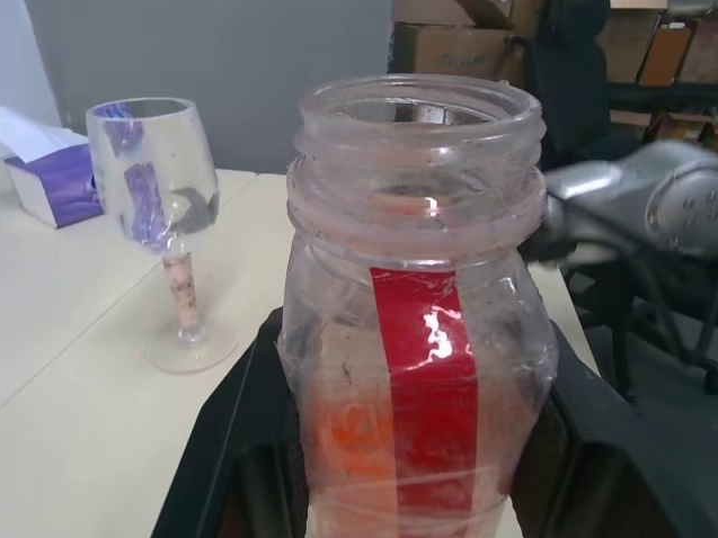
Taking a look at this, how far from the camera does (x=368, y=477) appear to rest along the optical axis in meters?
0.067

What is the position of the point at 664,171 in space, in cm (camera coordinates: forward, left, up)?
(25.1, -17.2, 5.5)

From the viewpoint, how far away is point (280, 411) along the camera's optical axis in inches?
2.44

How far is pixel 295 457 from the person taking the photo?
64mm

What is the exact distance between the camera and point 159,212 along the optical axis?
0.250m

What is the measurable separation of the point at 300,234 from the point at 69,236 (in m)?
0.494

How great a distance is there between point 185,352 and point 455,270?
0.978ft

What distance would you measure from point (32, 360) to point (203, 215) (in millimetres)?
171

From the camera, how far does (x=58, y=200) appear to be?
18.58 inches

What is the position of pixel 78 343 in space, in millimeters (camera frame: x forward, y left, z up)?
(326, 206, -55)

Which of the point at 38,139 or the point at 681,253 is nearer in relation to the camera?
the point at 681,253

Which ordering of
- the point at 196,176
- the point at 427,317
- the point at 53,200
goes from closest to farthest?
1. the point at 427,317
2. the point at 196,176
3. the point at 53,200

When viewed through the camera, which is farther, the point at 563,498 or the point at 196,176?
the point at 196,176

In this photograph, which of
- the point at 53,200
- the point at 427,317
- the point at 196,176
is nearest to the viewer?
the point at 427,317

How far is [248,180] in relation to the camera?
0.621 metres

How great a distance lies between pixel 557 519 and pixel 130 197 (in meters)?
0.242

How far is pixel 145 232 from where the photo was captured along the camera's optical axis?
0.843 ft

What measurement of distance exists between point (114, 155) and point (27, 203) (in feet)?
1.229

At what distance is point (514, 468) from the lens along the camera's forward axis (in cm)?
6.9

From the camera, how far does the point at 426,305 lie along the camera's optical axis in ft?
0.202

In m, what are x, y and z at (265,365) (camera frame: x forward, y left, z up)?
(0.069, 0.014, -0.015)

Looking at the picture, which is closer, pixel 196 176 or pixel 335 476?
pixel 335 476

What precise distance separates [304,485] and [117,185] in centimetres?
21.6
